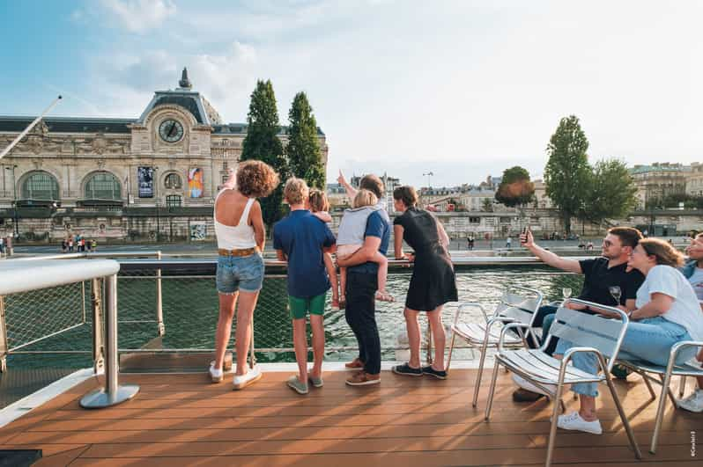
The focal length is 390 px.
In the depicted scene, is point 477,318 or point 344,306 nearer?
point 344,306

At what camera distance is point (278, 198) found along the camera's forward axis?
34.1 m

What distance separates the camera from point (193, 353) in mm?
3646

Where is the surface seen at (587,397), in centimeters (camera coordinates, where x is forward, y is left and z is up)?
(259, -156, -108)

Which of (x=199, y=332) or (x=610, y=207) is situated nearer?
(x=199, y=332)

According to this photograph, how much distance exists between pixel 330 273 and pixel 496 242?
40.9 meters

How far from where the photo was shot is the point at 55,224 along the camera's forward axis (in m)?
37.5

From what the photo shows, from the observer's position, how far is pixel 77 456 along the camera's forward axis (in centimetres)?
227

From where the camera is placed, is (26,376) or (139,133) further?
(139,133)

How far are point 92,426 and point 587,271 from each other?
3843mm

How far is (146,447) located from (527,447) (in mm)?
2316

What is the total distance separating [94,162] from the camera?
50.2m

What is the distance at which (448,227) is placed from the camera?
44.2m

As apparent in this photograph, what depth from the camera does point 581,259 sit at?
11.4ft

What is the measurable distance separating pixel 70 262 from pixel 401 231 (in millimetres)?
2325

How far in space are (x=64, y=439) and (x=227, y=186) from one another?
2002 mm

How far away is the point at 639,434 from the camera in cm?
256

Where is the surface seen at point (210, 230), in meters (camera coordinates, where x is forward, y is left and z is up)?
(39.59, 14.27, 0.27)

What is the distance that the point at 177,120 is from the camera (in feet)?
166

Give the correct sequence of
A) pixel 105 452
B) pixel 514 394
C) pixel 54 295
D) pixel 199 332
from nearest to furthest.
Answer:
pixel 105 452, pixel 514 394, pixel 199 332, pixel 54 295

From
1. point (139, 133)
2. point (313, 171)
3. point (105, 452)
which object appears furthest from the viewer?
point (139, 133)

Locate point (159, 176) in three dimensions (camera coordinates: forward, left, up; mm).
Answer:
(50562, 24702, 7382)

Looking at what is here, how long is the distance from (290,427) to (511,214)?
46022mm
